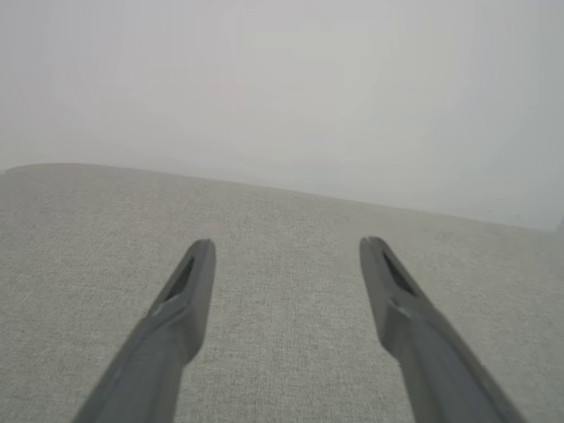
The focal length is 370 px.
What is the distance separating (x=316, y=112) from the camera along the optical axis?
0.642m

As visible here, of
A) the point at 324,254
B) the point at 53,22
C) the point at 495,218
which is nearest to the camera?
the point at 324,254

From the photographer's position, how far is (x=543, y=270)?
41.3 cm

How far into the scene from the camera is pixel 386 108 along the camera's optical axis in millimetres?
642

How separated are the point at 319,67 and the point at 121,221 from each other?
16.00 inches

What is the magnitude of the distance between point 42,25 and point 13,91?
128 millimetres

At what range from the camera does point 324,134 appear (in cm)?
66.3

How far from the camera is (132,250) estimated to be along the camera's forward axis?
33.8 centimetres

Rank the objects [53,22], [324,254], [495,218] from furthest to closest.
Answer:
[495,218] → [53,22] → [324,254]

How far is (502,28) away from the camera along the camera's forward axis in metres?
0.573

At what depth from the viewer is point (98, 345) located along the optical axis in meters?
0.248

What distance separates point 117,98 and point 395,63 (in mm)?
477

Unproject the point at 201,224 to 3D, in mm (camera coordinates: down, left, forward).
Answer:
(13, 85, 392)

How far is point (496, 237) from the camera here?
18.57 inches

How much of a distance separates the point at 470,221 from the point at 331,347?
340 millimetres

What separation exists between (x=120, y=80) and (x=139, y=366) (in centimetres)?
63.6

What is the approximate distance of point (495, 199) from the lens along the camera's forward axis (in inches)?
29.55

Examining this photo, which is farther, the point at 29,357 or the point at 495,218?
the point at 495,218

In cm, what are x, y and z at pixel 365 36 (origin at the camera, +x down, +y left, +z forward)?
(-28.4, -13.6, 57.3)

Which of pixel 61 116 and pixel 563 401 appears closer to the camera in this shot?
pixel 563 401

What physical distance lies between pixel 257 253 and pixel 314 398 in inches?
5.93

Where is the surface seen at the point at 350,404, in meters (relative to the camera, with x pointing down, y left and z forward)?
(0.124, -0.044, 0.238)

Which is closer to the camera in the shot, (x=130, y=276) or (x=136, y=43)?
(x=130, y=276)
